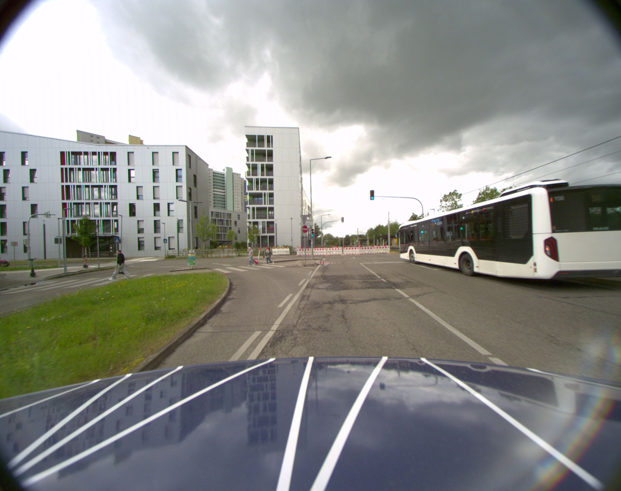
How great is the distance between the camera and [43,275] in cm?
1633

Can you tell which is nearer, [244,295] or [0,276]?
[244,295]

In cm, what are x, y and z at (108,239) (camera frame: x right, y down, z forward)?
(-3491, -142, 3742)

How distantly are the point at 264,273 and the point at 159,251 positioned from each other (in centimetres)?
3152

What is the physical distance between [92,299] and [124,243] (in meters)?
38.3

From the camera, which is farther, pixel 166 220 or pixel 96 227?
pixel 166 220

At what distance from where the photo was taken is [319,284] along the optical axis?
9099mm

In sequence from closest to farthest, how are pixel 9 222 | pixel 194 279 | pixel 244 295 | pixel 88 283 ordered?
pixel 244 295, pixel 194 279, pixel 88 283, pixel 9 222

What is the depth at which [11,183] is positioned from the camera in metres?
34.9

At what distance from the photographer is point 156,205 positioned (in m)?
37.4

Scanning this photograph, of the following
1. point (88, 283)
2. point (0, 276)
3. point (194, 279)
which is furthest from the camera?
point (0, 276)

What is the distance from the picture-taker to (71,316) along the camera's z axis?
4.91 m

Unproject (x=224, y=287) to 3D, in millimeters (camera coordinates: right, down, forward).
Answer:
(-3234, 1470, 8088)

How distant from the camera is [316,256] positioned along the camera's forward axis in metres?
27.9

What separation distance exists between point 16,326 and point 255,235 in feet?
118

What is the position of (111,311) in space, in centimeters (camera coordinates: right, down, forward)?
(-495, 157, 538)

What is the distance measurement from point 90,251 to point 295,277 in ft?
143

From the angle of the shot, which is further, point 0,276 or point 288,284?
point 0,276

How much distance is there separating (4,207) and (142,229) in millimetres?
21724

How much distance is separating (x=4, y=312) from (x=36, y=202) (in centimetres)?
4599

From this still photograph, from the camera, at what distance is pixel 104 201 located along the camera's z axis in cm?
3555

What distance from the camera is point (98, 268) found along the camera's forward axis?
67.8ft

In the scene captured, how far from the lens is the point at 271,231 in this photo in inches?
1693
